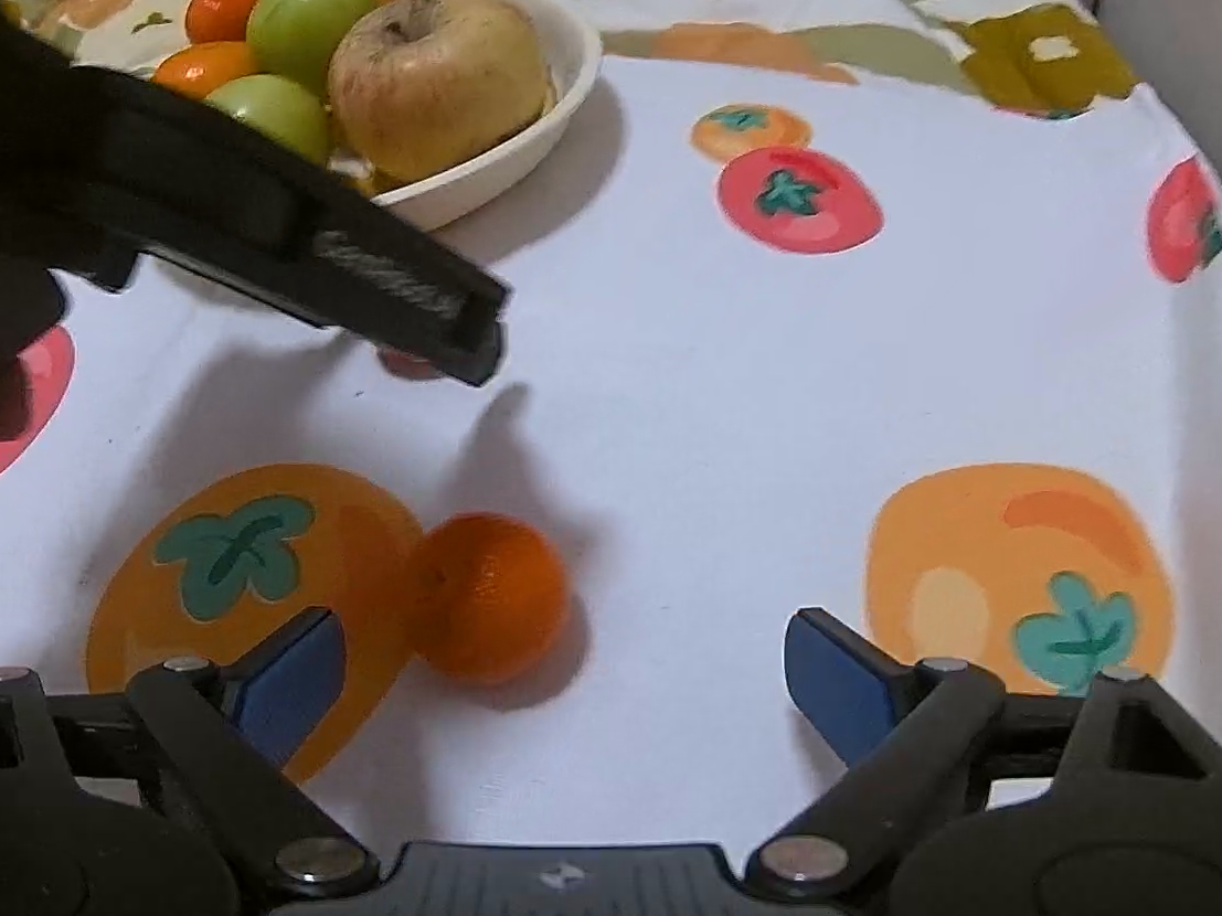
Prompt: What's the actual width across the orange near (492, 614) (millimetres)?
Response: 33 mm.

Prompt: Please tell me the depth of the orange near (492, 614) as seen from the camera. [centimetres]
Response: 16.0 cm.

